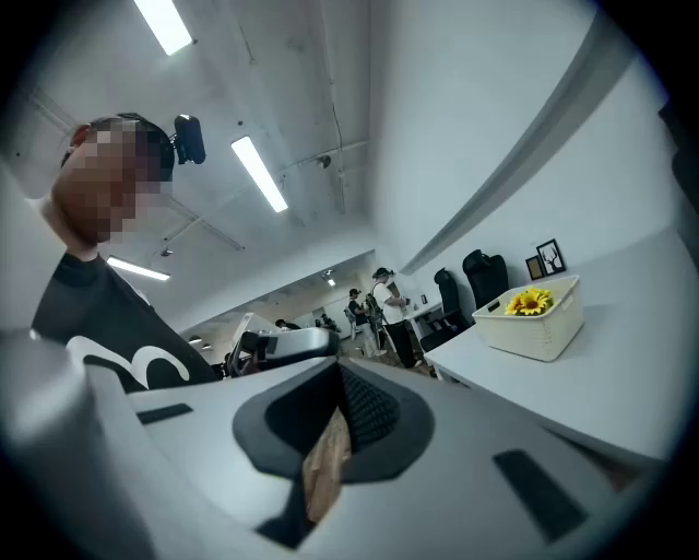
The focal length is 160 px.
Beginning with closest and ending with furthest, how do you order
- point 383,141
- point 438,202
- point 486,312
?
1. point 486,312
2. point 438,202
3. point 383,141

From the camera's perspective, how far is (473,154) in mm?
721

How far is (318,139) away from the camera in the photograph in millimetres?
1630

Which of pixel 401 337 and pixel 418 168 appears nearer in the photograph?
pixel 418 168

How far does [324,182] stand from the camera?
2410mm

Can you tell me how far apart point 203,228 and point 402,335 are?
356.5 cm

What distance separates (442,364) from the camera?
1.884 ft

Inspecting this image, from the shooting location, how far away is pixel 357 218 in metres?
3.26

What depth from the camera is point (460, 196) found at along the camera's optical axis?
3.283ft

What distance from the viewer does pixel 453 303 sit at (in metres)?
1.54

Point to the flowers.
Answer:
(531,302)

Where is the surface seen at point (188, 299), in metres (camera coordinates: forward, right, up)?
(3.176, -3.783, -0.496)

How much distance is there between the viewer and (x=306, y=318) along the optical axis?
472.8cm

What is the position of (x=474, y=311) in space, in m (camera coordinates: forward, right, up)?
(1.462, 1.396, -0.341)

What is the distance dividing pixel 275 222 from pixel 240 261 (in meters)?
1.20

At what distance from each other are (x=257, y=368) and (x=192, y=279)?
15.287 feet

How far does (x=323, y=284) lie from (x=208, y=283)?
3.04 metres

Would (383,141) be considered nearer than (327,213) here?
Yes

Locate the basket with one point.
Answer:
[535, 329]
